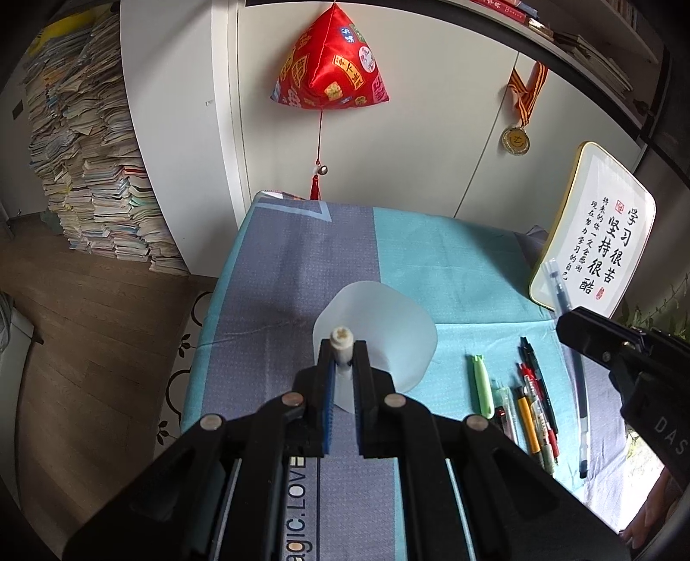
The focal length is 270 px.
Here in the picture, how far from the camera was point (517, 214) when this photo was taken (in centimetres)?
59.0

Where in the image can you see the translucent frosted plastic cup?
[374,328]

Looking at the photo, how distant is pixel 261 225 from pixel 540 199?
2.202 ft

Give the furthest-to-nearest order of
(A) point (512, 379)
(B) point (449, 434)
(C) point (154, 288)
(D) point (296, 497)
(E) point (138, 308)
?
(C) point (154, 288) > (E) point (138, 308) > (A) point (512, 379) > (D) point (296, 497) > (B) point (449, 434)

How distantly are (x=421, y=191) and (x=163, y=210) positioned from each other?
0.671 meters

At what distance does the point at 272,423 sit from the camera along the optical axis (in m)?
0.067

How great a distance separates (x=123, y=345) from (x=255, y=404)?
0.861 m

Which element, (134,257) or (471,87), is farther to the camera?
(134,257)

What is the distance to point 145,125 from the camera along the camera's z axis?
370 millimetres

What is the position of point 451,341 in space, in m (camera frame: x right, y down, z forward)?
(0.111, 0.063, 0.260)

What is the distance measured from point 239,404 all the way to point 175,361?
2.219 ft

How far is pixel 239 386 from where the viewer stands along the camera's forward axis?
0.209 meters

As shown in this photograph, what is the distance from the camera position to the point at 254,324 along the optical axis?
0.246 meters

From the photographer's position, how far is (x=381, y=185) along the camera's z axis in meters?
0.577

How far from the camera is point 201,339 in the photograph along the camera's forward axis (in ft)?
0.750

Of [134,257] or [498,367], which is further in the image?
[134,257]

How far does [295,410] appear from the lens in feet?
0.242

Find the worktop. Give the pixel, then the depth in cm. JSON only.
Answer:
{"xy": [453, 259], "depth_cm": 33.4}

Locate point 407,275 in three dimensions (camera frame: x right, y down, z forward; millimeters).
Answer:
(72, -8, 307)
